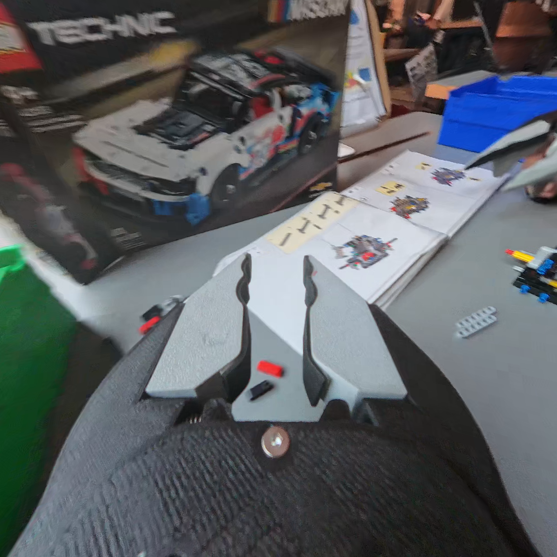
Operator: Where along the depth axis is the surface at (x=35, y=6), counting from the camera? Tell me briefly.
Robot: About 19.2 cm from the camera.
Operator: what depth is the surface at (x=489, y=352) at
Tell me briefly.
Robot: Approximately 21.8 cm.
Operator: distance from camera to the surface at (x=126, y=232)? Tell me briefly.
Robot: Somewhere near 34.0 cm.
